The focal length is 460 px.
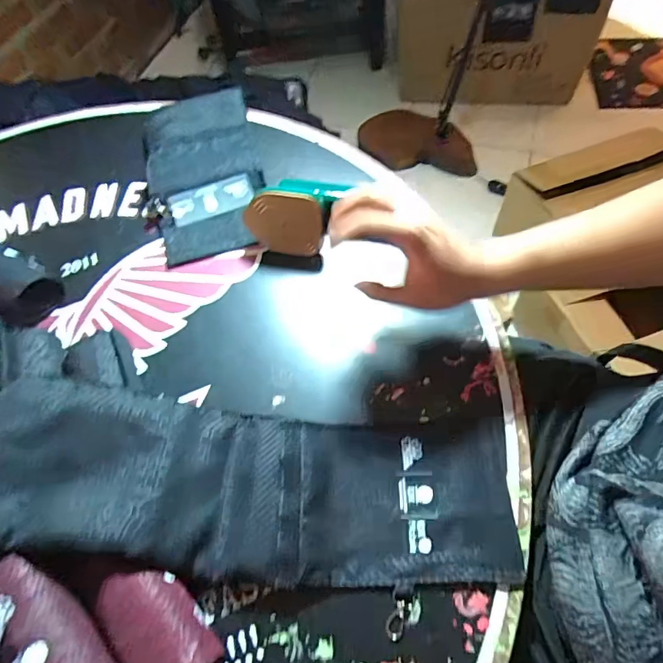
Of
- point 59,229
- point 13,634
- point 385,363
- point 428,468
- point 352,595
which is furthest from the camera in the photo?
point 59,229

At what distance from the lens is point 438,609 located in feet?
1.218

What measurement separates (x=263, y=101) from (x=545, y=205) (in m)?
0.781

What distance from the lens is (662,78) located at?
143.8 cm

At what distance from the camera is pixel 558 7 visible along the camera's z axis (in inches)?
49.11

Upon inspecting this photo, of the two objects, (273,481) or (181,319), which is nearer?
(273,481)

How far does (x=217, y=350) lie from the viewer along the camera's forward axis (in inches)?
20.17

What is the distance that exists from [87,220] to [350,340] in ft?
1.305

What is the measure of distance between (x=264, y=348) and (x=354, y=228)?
0.598 ft

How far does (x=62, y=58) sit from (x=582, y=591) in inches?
73.69

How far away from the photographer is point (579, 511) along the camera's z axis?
13.43 inches

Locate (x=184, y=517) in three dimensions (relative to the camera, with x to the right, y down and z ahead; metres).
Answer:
(-0.122, 0.154, 0.379)

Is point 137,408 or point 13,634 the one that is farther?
point 137,408

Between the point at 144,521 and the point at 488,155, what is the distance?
139.5cm

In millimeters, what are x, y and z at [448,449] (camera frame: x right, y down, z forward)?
(110, 112, 432)

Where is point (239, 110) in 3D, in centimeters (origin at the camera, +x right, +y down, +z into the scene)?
(-13.2, -31.6, 65.4)

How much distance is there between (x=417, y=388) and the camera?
1.523ft

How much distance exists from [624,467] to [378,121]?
1.298m

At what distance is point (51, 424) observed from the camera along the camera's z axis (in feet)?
1.244

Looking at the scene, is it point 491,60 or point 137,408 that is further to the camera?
point 491,60

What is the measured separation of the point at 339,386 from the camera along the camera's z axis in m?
0.465

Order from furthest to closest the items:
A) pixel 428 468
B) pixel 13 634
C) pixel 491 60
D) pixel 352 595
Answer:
pixel 491 60
pixel 428 468
pixel 352 595
pixel 13 634

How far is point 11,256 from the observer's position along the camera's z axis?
53.9 centimetres
